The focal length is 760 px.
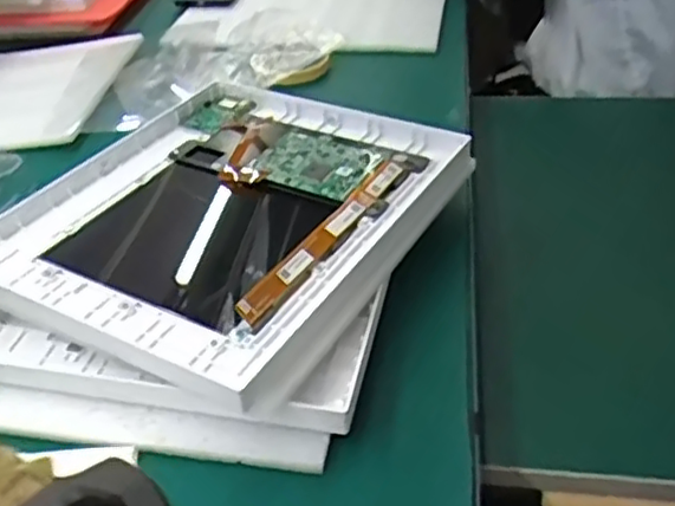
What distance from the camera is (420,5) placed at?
1113mm

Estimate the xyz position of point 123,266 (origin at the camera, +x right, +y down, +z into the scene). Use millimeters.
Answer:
(-404, 26, 1431)

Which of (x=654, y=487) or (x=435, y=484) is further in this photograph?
(x=654, y=487)

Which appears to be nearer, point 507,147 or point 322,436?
point 322,436

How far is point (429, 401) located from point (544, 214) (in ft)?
1.49

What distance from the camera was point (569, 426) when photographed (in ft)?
3.12

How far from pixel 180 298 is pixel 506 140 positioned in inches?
29.45

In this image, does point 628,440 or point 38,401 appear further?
point 628,440

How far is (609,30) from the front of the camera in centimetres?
89.3

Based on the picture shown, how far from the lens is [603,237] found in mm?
842

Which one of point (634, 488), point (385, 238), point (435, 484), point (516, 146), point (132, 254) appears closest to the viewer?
point (435, 484)

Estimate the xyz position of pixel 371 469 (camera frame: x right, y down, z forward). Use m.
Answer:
(0.019, 0.120, 0.423)

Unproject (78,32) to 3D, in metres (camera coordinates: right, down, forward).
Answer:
(-0.340, -0.289, 0.994)

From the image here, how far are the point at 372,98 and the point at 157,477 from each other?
1.697ft

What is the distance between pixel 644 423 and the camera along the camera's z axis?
930 millimetres

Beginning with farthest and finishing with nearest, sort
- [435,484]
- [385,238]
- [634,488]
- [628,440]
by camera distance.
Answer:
[628,440], [385,238], [634,488], [435,484]

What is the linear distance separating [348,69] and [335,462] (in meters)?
0.53

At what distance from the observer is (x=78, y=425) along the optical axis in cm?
45.1

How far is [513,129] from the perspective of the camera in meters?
0.82

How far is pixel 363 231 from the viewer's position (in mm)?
535

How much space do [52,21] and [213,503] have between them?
77.4 cm

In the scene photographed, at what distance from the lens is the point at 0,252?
1.738 ft

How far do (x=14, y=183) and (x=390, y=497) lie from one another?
1.508 feet
